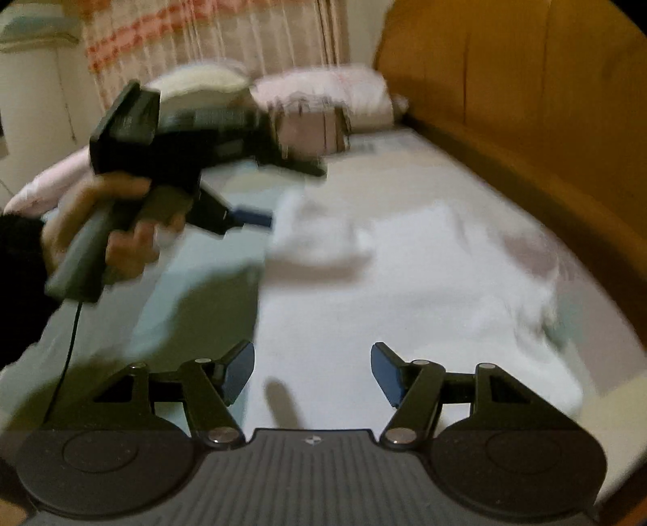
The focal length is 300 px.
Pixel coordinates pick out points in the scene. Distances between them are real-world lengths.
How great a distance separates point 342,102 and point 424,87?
0.991 ft

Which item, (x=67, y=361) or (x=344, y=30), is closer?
(x=67, y=361)

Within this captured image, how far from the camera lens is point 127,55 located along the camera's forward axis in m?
1.729

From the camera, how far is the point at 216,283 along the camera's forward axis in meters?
0.314

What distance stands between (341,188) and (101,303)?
15.93 inches

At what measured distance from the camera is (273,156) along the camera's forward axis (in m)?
0.196

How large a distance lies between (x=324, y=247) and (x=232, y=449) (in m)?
0.216

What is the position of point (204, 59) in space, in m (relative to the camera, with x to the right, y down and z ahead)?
(-0.893, -1.780, 1.893)

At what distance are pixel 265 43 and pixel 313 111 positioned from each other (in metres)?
1.974

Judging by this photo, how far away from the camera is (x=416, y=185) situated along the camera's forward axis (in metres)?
0.456

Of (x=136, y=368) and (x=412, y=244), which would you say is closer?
(x=136, y=368)

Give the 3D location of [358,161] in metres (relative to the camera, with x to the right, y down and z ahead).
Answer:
(0.095, -0.240, 0.599)

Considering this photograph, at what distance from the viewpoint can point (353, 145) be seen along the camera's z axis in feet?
2.366

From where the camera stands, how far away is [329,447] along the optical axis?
52mm

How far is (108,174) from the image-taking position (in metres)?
0.162

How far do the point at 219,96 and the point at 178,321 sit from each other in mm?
612

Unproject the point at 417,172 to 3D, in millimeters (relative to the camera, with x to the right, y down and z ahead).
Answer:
(191, -190, 507)

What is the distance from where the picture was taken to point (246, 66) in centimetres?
197.3

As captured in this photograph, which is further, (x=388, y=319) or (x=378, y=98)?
(x=378, y=98)

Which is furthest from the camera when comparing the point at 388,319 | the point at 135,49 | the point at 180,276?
the point at 135,49

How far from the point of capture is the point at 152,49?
1751mm

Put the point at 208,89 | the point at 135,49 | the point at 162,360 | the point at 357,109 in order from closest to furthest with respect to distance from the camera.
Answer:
the point at 162,360, the point at 208,89, the point at 357,109, the point at 135,49

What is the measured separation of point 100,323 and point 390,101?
876 mm
